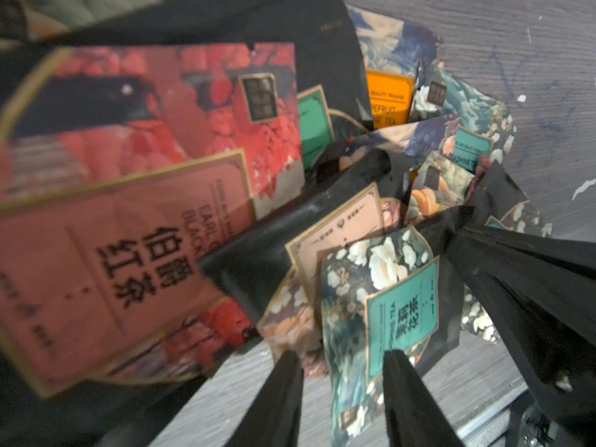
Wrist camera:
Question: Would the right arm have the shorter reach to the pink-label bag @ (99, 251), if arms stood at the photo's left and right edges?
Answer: No

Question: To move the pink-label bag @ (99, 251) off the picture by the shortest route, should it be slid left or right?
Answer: Left

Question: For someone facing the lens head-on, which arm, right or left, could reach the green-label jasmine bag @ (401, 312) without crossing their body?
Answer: Left

